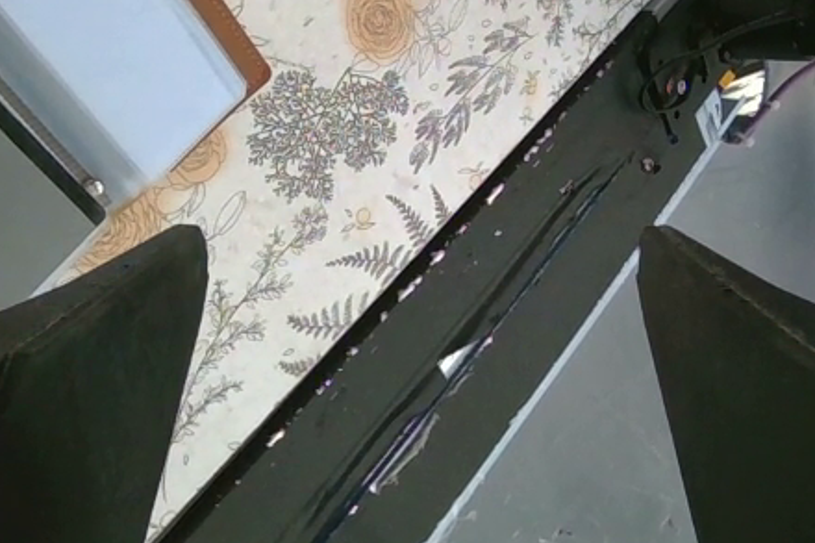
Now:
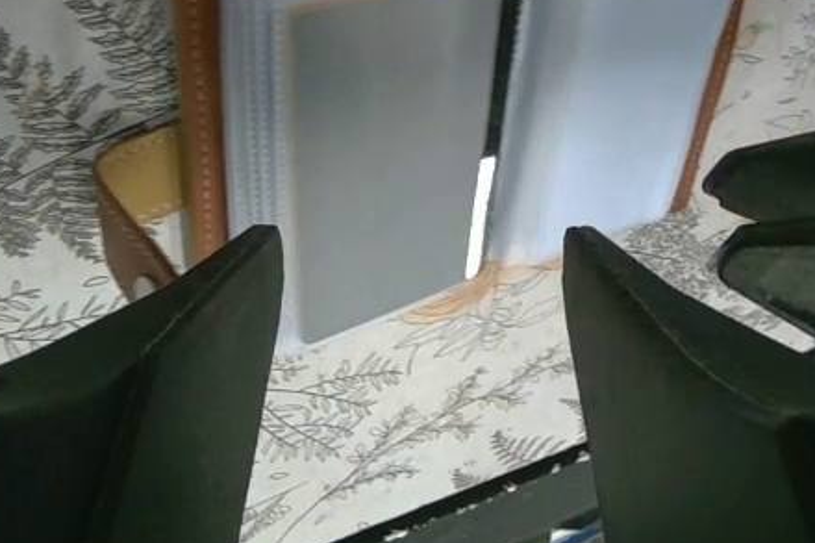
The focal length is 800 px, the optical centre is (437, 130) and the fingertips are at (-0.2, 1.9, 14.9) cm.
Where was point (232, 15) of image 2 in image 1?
out of view
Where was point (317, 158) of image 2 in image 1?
out of view
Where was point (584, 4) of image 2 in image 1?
out of view
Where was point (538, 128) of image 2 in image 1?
[52, 102]
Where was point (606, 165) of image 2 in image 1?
[143, 90]
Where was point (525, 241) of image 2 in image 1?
[128, 175]
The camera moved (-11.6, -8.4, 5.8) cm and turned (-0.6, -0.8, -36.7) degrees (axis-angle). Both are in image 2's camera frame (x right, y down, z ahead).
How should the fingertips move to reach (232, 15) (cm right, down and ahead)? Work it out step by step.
In image 1: out of view, so can't triangulate
Depth ≈ 14.5 cm
Right of the camera = (x − centre x) × depth ÷ focal length = (232 − 437) × 14.5 ÷ 800 = -3.7 cm
Down from the camera = (y − centre y) × depth ÷ focal length = (15 − 130) × 14.5 ÷ 800 = -2.1 cm
From the fingertips = (right, down, depth) − fingertips = (-3.7, -2.1, 14.5) − (-0.2, 1.9, 14.9) = (-3.5, -4.0, -0.4) cm
Between the fingers? no
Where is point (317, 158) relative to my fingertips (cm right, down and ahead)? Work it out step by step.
In image 1: out of view, so can't triangulate
Depth ≈ 16.5 cm
Right of the camera = (x − centre x) × depth ÷ focal length = (317 − 437) × 16.5 ÷ 800 = -2.5 cm
Down from the camera = (y − centre y) × depth ÷ focal length = (158 − 130) × 16.5 ÷ 800 = 0.6 cm
From the fingertips = (right, down, depth) − fingertips = (-2.5, 0.6, 16.5) − (-0.2, 1.9, 14.9) = (-2.3, -1.3, 1.6) cm
Between the fingers? no
